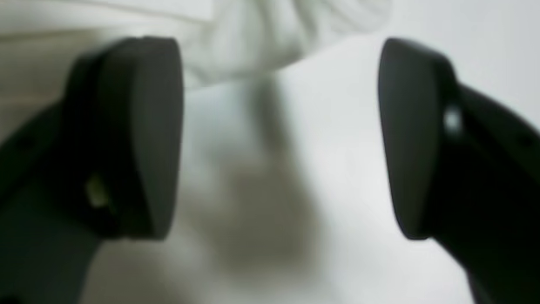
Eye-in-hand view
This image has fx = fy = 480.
Prompt: What's the camera depth reading for the point at [403, 197]? Reply in plain English.
Response: Its depth is about 9.7 centimetres.

Prompt: What's the camera depth reading for the point at [122, 300]? Reply in plain English.
Response: Its depth is about 18.0 centimetres.

Prompt: What's the camera depth reading for the point at [118, 86]? Reply in plain English.
Response: Its depth is about 8.2 centimetres.

